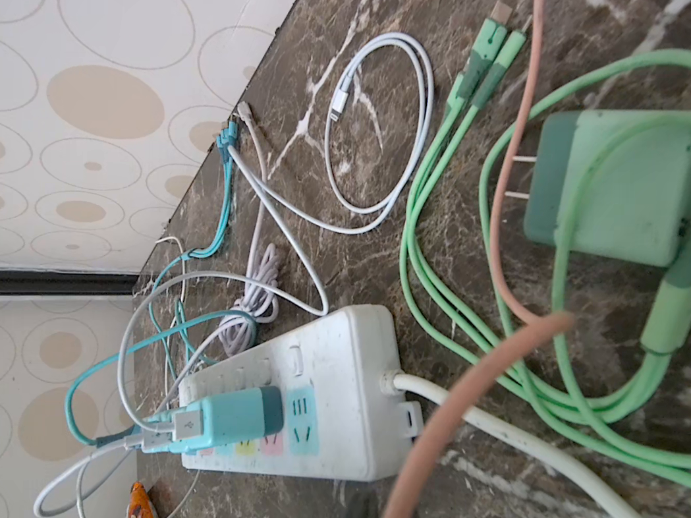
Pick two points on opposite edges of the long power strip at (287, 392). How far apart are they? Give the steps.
Real size ≈ 8.1 cm
Edges: (271, 339), (313, 476)
Size in the image = √((313 − 271)² + (476 − 339)²) = 143 px
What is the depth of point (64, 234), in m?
0.66
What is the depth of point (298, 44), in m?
0.34
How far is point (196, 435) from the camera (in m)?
0.25
